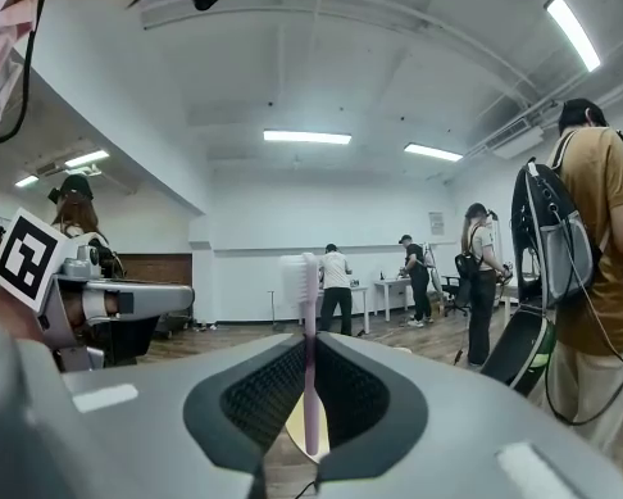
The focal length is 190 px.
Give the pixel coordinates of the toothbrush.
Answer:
(310, 330)

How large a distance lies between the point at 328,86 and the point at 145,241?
14.147 feet

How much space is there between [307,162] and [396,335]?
3334mm

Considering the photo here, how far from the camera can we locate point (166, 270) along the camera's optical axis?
334.3cm

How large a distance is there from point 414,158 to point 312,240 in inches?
107.80

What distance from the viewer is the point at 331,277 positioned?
250.8 centimetres

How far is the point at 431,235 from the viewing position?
390.6 cm

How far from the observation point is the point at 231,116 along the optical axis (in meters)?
2.376

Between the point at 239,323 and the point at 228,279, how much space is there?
2.821 feet

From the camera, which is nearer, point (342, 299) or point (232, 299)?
point (342, 299)

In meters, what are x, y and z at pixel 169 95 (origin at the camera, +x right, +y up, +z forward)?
(-1.713, 1.843, 1.644)

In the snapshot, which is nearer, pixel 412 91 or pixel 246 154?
pixel 412 91

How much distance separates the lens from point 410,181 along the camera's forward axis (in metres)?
3.966

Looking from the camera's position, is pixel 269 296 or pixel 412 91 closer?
pixel 412 91

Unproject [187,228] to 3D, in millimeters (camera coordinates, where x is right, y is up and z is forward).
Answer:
(-2432, 393, 3439)

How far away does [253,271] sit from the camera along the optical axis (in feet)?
11.490

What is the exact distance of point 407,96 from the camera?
213.2cm

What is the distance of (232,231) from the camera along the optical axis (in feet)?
11.320
